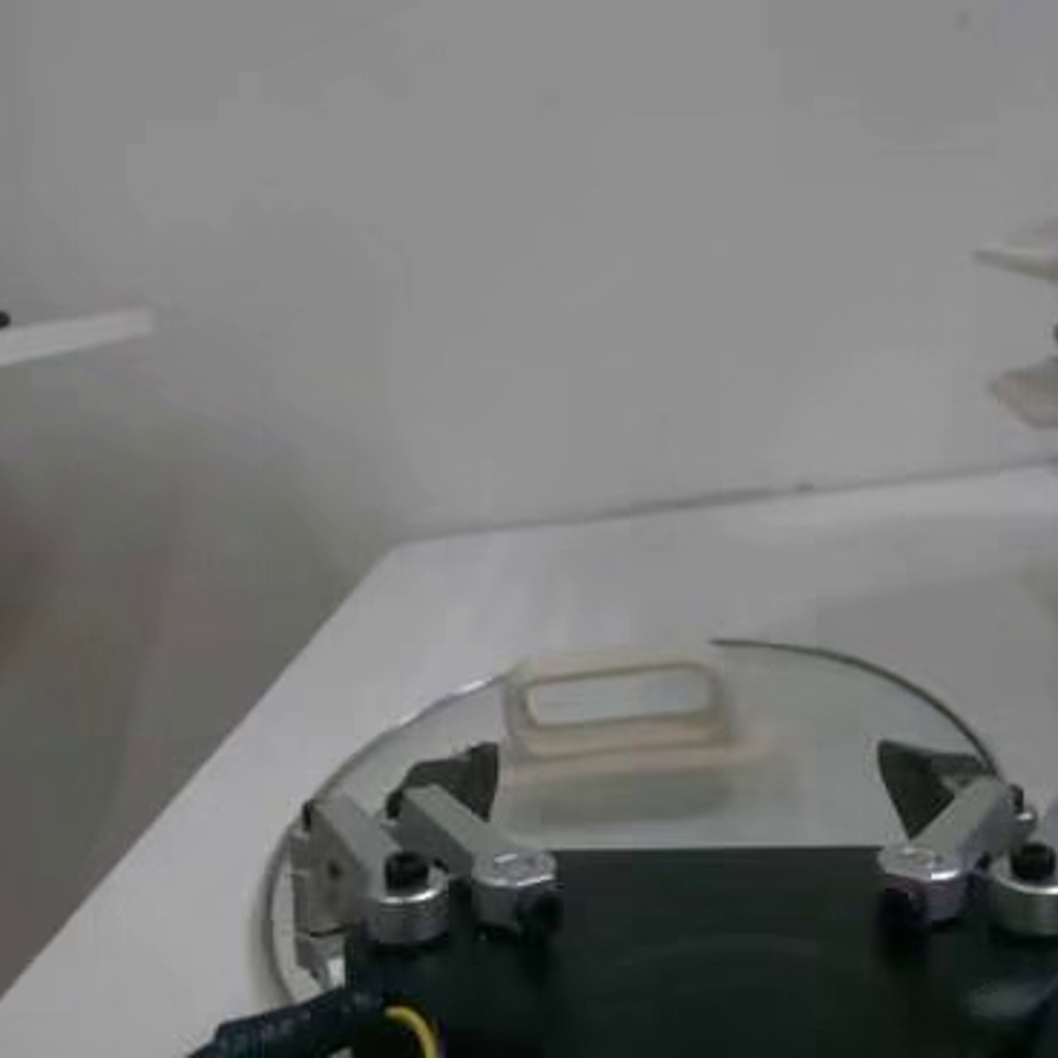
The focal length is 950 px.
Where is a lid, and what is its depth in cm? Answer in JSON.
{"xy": [694, 748], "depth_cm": 36.7}
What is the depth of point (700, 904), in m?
0.157
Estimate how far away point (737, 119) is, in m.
0.678
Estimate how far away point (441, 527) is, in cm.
79.9
